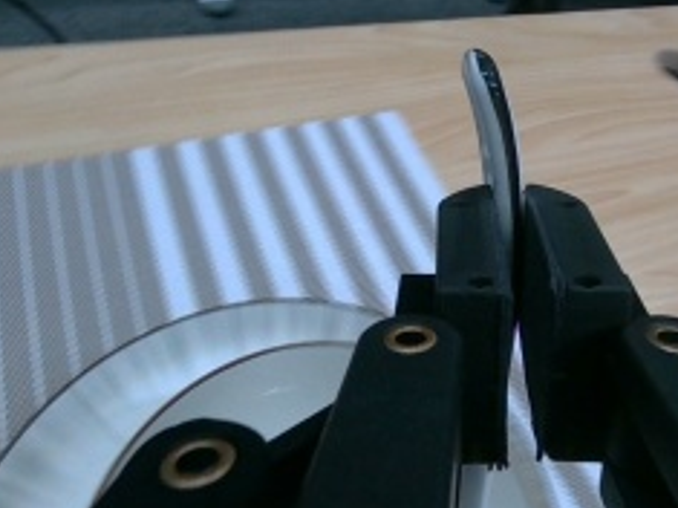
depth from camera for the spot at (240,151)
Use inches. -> 13.9
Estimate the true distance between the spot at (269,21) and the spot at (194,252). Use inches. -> 52.8
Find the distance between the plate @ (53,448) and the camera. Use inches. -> 8.8
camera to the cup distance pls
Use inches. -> No cup in view
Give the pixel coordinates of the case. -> No case in view
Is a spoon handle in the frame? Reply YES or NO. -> YES
